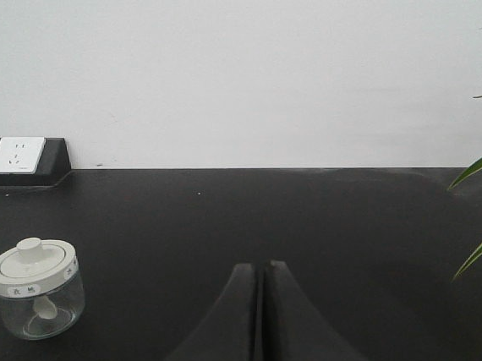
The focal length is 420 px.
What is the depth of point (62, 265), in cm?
42.8
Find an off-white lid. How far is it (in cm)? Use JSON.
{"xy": [33, 268], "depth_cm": 42.1}
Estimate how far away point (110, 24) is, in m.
0.765
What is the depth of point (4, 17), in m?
0.755
